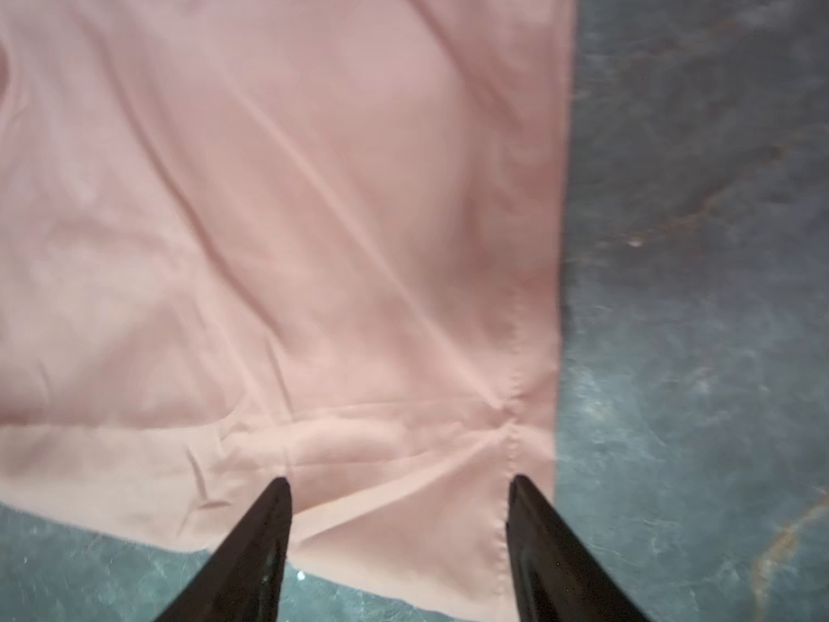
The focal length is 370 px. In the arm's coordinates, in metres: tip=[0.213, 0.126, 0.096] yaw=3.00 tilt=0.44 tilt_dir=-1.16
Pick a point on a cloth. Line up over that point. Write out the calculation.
Cloth: pixel (218, 196)
Spot straight below the gripper: (433, 385)
Offset right in the picture ≈ -0.109 m
Offset up in the picture ≈ 0.084 m
Picture right, in the arm's axes = (cos(yaw), sin(yaw)) = (cos(3.00), sin(3.00)) = (-0.990, 0.141)
Picture up, in the arm's axes = (-sin(yaw), cos(yaw)) = (-0.141, -0.990)
Move = offset right × picture right + offset up × picture up = -0.109 × (-0.990, 0.141) + 0.084 × (-0.141, -0.990) = (0.096, -0.099) m
Goal = tip + move = (0.213, 0.126) + (0.096, -0.099) = (0.309, 0.027) m
Distance to move = √(0.096² + (-0.099)²) = 0.138 m
Lined up already (within 0.02 m)? 0.138 ≥ 0.02, so no
